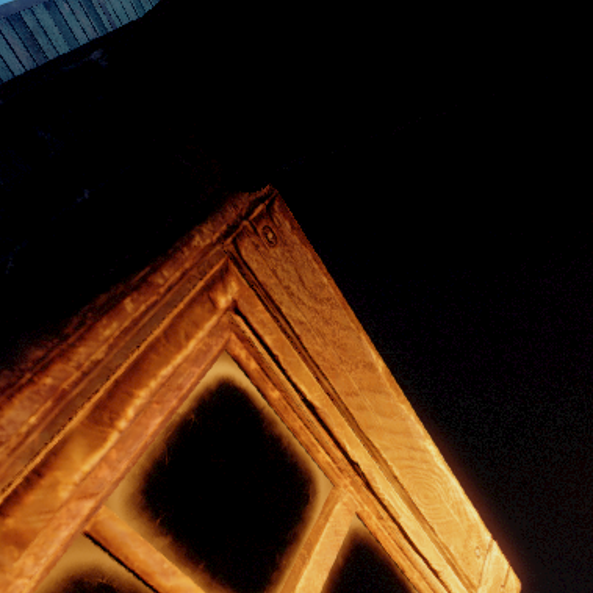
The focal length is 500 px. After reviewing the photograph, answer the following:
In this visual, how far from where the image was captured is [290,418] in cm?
91

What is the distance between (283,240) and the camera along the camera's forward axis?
0.89 metres

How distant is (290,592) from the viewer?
2.90 feet

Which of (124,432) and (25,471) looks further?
(124,432)

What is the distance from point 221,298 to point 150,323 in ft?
0.38

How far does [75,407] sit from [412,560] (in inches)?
33.4

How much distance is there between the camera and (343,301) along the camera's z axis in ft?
3.28

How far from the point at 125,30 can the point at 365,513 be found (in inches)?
38.7

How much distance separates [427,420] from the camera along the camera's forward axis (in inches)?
176

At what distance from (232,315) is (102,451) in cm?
27

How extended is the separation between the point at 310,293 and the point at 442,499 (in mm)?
651

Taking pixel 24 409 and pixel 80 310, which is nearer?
pixel 24 409

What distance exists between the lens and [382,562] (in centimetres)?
628

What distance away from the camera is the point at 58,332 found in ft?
2.00

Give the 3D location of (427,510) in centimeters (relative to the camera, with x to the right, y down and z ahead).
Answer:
(30, 49, 117)

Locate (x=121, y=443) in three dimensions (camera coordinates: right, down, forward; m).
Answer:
(-0.23, 0.19, 0.67)

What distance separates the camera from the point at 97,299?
0.65 meters

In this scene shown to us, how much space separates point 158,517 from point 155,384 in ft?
12.8

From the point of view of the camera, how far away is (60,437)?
1.99 feet

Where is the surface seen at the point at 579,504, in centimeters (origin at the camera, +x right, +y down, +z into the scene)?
(234, 170, 418)
